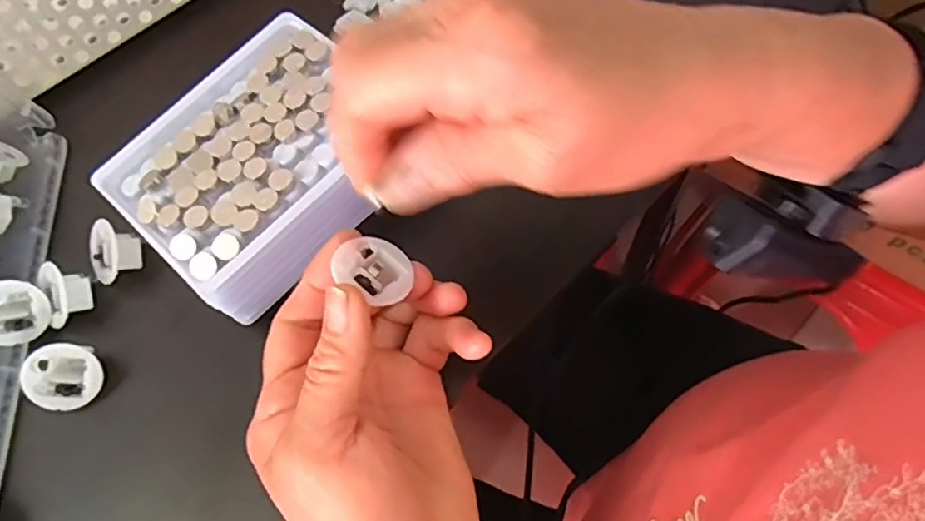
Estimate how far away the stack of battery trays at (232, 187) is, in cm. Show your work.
Endpoints: (132, 226), (331, 40)
Real size: about 13.7 cm
Size in the image = sqrt((331 - 132)^2 + (226 - 40)^2) = 272 px
Focal length: about 610 px
Depth = focal length * real size / size in the image = 610 * 13.7 / 272 = 30.7 cm
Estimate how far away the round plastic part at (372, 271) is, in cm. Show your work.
Endpoints: (330, 271), (414, 271)
Real size: about 3.4 cm
Size in the image = 414 - 330 = 84 px
Depth = focal length * real size / size in the image = 610 * 3.4 / 84 = 24.7 cm
